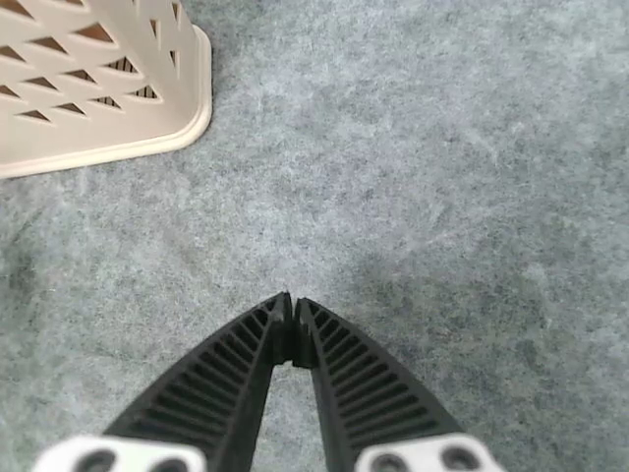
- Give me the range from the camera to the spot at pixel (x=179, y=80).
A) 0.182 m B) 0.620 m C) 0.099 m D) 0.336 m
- A
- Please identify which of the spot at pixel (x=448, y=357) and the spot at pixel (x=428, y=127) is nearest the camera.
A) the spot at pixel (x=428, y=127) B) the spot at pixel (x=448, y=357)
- B
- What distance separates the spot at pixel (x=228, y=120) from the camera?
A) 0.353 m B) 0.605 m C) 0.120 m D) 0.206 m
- D
